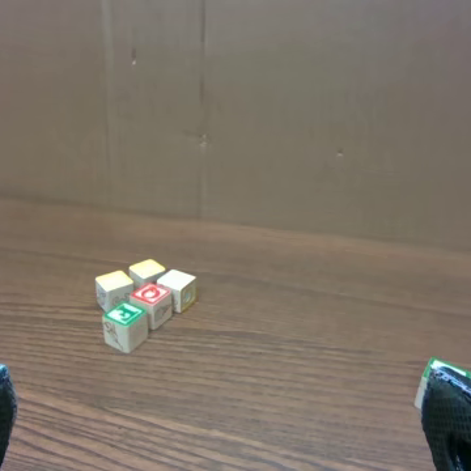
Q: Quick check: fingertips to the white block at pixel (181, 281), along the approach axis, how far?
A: About 301 mm.
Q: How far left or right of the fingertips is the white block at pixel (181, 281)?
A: 38 mm to the left or so.
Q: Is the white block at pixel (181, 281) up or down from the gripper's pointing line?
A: Move down.
